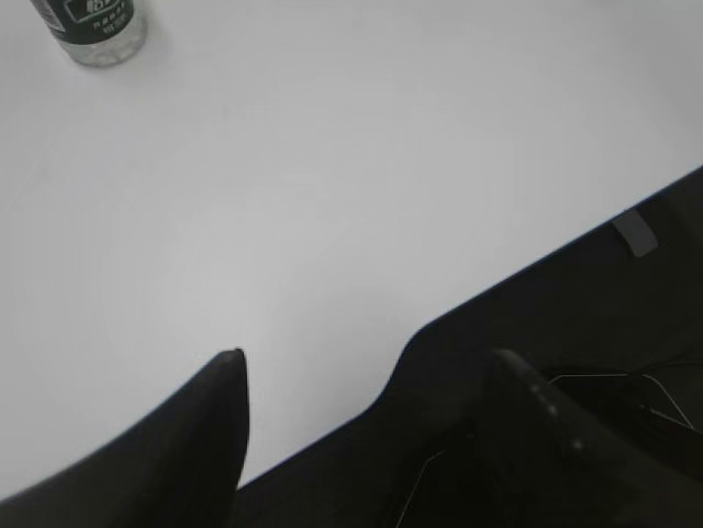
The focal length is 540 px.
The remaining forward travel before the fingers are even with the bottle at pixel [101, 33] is 28.3 cm.
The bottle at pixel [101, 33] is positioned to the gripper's left.
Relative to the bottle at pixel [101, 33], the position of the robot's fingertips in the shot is lower.
